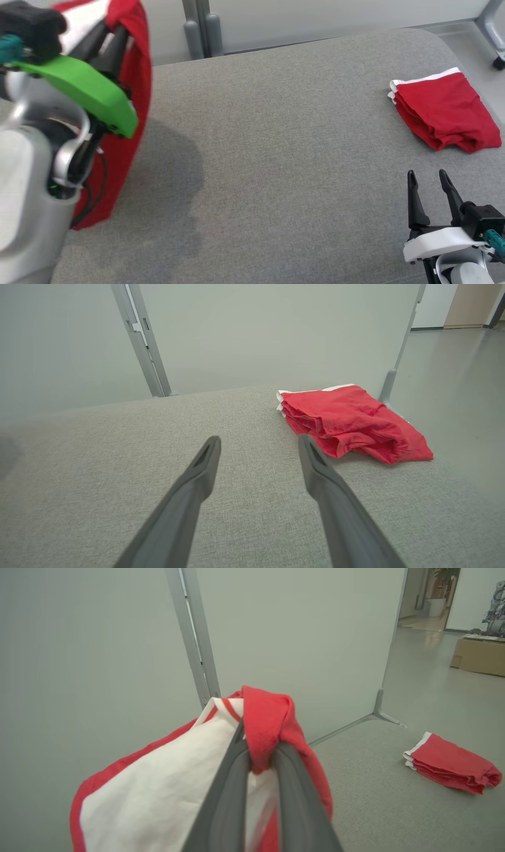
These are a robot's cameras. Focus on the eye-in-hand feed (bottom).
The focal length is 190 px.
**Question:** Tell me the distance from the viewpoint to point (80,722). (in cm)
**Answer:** The depth is 49.7 cm.

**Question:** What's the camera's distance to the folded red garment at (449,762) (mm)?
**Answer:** The camera is 410 mm from the folded red garment at (449,762).

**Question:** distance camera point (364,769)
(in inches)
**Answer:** About 18.7 in.

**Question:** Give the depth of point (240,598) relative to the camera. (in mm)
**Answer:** Around 577 mm.

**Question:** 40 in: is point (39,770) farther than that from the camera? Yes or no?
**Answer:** No.

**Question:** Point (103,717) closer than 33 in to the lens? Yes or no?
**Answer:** Yes.

